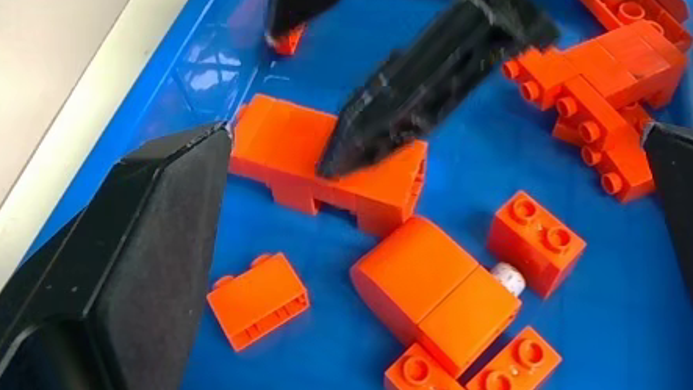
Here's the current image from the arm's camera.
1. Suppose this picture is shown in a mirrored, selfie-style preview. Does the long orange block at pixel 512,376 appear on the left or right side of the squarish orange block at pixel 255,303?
left
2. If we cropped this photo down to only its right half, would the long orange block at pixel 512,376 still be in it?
yes
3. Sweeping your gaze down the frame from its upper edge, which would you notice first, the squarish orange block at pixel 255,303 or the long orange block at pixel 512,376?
the squarish orange block
